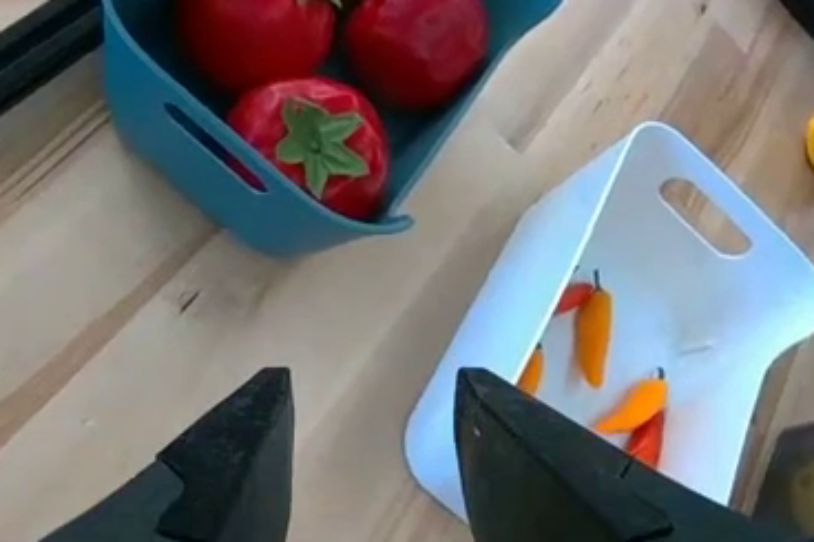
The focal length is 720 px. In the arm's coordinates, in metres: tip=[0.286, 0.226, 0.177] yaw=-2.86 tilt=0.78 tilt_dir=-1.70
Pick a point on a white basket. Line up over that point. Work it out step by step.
White basket: at (717, 308)
Going straight down, the gripper lands at: (165, 487)
Gap right in the image: about 0.284 m
Gap up in the image: about 0.097 m
Image right, in the arm's axes = (cos(yaw), sin(yaw)) = (cos(-2.86), sin(-2.86)) = (-0.961, -0.278)
Image up, in the arm's axes = (-sin(yaw), cos(yaw)) = (0.278, -0.961)
Move = gap right * image right + gap up * image up = 0.284 * (-0.961, -0.278) + 0.097 * (0.278, -0.961) = (-0.246, -0.172) m
Goal = tip + move = (0.286, 0.226) + (-0.246, -0.172) = (0.040, 0.054) m
Length of the move = sqrt((-0.246)^2 + (-0.172)^2) = 0.300 m
Lined up to begin with (within 0.02 m)? 0.300 >= 0.02, so no
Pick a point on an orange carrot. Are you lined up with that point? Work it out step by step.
Orange carrot: at (644, 403)
Going straight down, the gripper lands at: (165, 487)
Gap right in the image: about 0.244 m
Gap up in the image: about 0.047 m
Image right, in the arm's axes = (cos(yaw), sin(yaw)) = (cos(-2.86), sin(-2.86)) = (-0.961, -0.278)
Image up, in the arm's axes = (-sin(yaw), cos(yaw)) = (0.278, -0.961)
Move = gap right * image right + gap up * image up = 0.244 * (-0.961, -0.278) + 0.047 * (0.278, -0.961) = (-0.221, -0.113) m
Goal = tip + move = (0.286, 0.226) + (-0.221, -0.113) = (0.065, 0.113) m
Length of the move = sqrt((-0.221)^2 + (-0.113)^2) = 0.248 m
Lined up (within 0.02 m)? 0.248 >= 0.02, so no
